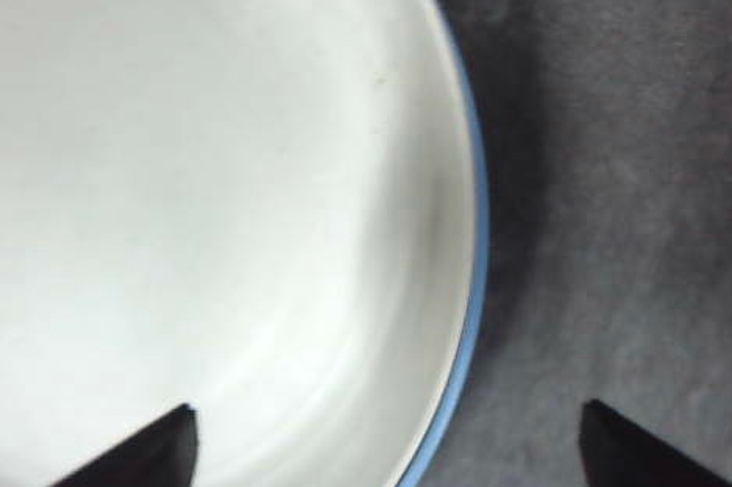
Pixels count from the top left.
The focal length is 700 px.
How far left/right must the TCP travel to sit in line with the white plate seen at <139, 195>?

Measured left/right from the fingertips, the white plate seen at <139, 195> sits 0.067 m left.

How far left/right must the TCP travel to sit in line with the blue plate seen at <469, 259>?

Measured left/right from the fingertips, the blue plate seen at <469, 259> sits 0.016 m right.

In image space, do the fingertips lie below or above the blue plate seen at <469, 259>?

In the camera image, the fingertips are below the blue plate seen at <469, 259>.

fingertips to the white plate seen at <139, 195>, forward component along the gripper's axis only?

Moving straight along its axis, the tool tip reaches the level of the white plate seen at <139, 195> after 0.078 m.

